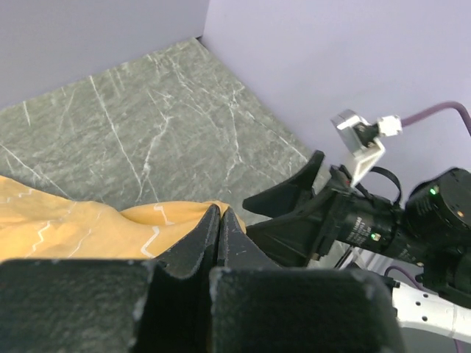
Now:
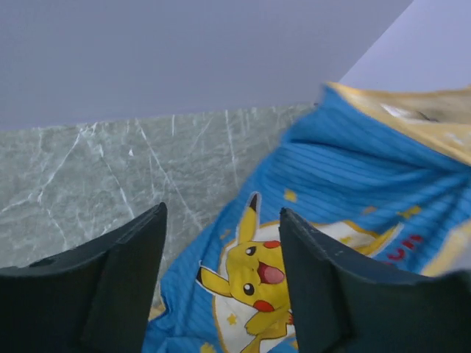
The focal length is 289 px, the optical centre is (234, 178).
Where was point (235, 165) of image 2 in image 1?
[116, 133]
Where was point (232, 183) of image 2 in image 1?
[118, 153]
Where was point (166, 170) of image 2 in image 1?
[32, 165]
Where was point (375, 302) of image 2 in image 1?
on the gripper
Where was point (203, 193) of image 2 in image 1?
[85, 175]
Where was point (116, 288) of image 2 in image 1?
on the gripper
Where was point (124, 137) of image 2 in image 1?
out of view
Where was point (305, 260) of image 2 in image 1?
on the gripper
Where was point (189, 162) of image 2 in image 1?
[59, 147]
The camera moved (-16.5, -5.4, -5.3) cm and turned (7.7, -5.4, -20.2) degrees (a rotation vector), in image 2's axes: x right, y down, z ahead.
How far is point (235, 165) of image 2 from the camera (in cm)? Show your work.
In image 1: (116, 133)
Lens distortion: small
Without the rotation = (116, 133) rotated by (-7.7, 5.4, 20.2) degrees = (163, 141)
Parallax in x = 163 - 235 = -72 px
Pixels from centre = 163 - 234 = -71 px
Depth = (focal length × move right - pixels from centre × move ahead) / parallax = (289 × (-16.5) - (-71) × (-5.3)) / (-72) = (-4768.5 - 376.3) / (-72) = -5144.8 / (-72) = 71.5 cm
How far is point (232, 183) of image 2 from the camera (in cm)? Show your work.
In image 1: (118, 153)
Lens distortion: small
Without the rotation = (118, 153) rotated by (-7.7, 5.4, 20.2) degrees = (157, 159)
Parallax in x = 157 - 232 = -75 px
Pixels from centre = 157 - 234 = -77 px
Depth = (focal length × move right - pixels from centre × move ahead) / parallax = (289 × (-16.5) - (-77) × (-5.3)) / (-75) = (-4768.5 - 408.1) / (-75) = -5176.6 / (-75) = 69.0 cm
